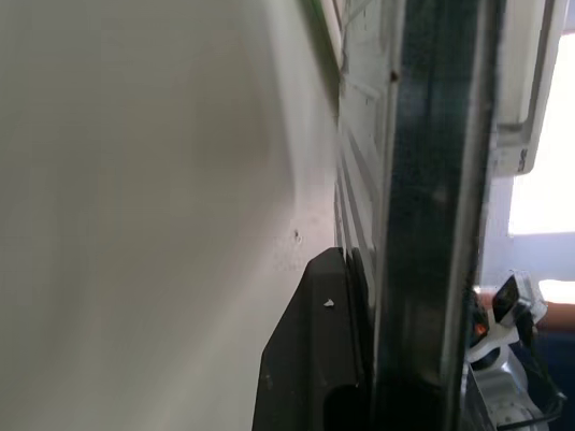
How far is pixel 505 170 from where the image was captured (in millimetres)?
441

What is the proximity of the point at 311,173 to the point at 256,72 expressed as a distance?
10.6cm

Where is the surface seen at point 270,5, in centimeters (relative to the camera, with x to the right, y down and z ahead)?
(-1.1, -13.1, 26.5)

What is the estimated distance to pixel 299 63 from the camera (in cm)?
31.4

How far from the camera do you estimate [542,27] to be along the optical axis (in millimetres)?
303

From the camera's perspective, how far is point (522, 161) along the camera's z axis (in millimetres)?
425

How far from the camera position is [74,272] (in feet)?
0.38

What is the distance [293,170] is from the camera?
0.956 feet

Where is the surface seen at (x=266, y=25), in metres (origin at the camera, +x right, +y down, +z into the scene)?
(-0.013, -0.116, 0.258)

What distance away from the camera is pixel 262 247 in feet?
0.77

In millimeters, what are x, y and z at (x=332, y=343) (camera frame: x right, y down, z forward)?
(7, 19, 63)

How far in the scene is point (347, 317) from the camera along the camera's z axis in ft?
0.22

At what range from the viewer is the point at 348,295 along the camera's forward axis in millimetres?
72

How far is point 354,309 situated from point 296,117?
0.807 feet
